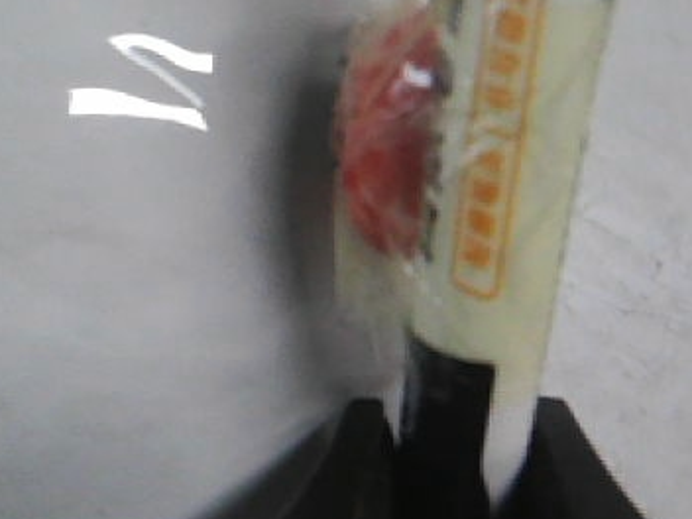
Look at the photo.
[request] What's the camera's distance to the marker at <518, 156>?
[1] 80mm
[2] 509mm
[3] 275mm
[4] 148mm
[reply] [1] 80mm
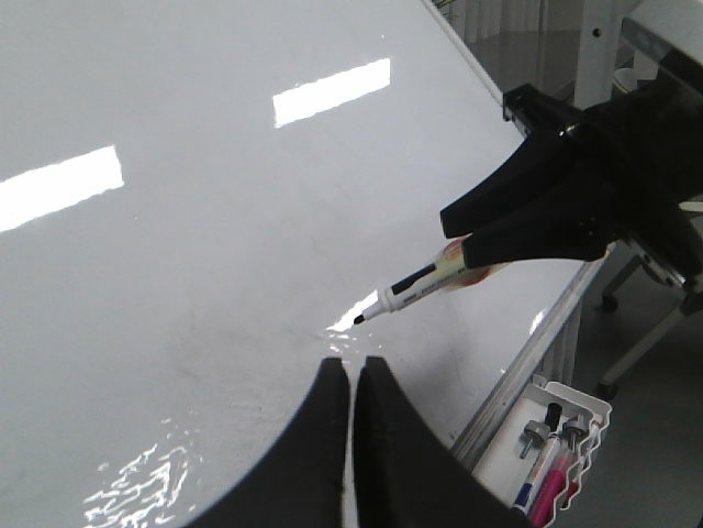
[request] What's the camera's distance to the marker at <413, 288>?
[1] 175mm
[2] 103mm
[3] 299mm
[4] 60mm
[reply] [3] 299mm
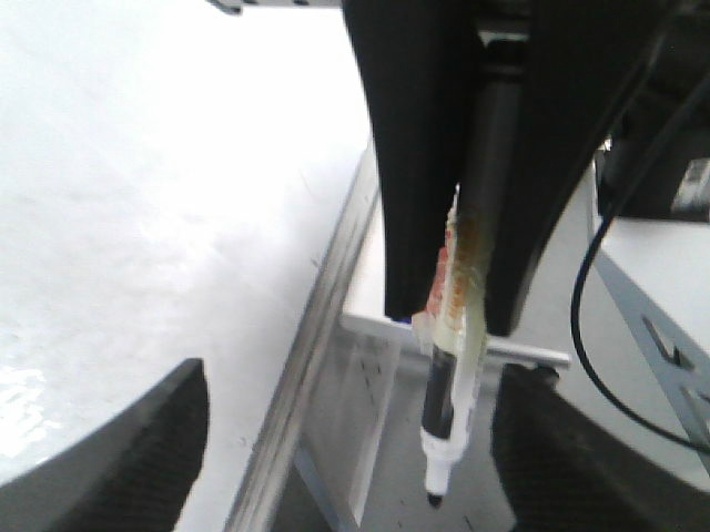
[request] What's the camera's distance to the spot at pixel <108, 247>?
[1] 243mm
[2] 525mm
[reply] [1] 243mm
